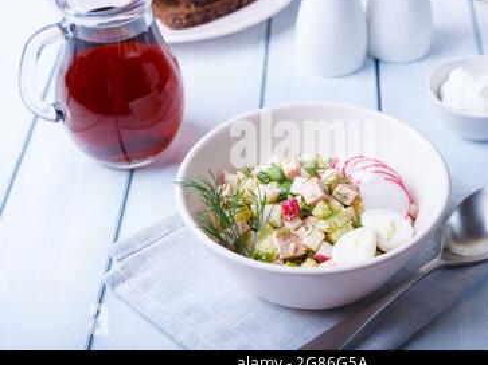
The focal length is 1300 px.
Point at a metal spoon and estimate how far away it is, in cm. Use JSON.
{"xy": [459, 248], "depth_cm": 81.5}
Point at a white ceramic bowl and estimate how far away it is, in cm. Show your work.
Pixel: (321, 281)
Edges: (184, 222), (448, 187)
Size in the image = sqrt((448 - 184)**2 + (222 - 187)**2) = 266 px
Actual size ~ 16.2 cm
Depth = focal length * actual size / size in the image = 1300 * 16.2 / 266 = 79.2 cm
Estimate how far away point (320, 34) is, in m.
0.992
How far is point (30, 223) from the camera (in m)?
0.877
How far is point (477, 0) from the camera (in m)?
1.095
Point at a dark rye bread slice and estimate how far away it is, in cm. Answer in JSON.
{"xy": [209, 10], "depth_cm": 104.9}
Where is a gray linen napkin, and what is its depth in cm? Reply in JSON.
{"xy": [258, 322], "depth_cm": 77.9}
